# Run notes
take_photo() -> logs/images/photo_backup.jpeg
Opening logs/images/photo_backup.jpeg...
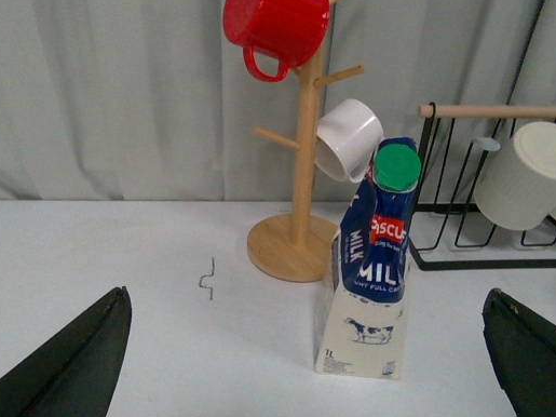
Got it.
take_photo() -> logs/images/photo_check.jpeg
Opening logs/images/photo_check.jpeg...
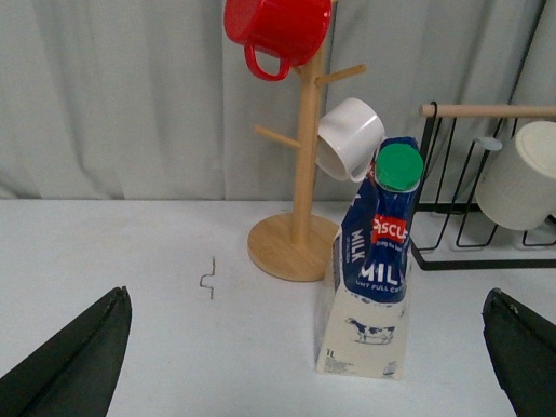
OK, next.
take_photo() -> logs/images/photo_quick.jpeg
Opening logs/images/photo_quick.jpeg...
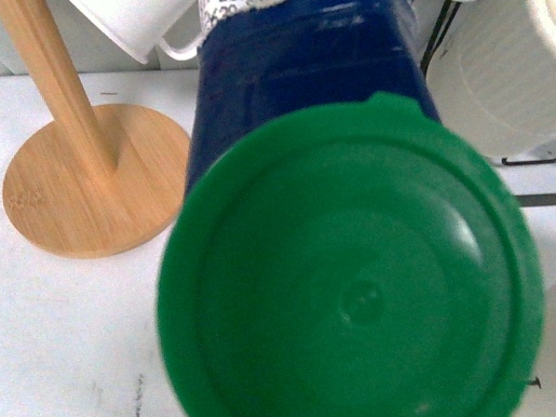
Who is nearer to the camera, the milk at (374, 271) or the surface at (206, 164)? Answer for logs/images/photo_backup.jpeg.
the milk at (374, 271)
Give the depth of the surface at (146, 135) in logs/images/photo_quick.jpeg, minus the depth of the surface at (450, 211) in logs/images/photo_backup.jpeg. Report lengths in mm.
-305 millimeters
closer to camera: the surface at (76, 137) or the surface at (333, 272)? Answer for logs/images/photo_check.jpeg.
the surface at (333, 272)
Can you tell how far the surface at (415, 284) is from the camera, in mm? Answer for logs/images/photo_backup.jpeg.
487 millimeters
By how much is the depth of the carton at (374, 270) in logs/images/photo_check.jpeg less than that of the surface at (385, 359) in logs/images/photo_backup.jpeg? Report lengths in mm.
61 millimeters
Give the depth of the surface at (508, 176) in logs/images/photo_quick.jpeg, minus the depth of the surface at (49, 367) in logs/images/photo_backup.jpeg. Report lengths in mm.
235 millimeters
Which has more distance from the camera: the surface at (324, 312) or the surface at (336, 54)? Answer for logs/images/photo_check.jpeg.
the surface at (336, 54)
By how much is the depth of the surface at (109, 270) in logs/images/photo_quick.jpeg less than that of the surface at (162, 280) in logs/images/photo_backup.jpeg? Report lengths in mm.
222 millimeters
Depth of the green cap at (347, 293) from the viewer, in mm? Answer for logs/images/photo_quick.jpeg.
61 millimeters
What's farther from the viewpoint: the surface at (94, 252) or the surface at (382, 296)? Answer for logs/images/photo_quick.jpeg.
the surface at (94, 252)
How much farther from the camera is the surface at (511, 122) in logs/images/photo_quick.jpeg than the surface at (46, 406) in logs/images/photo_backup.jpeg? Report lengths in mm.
133 millimeters
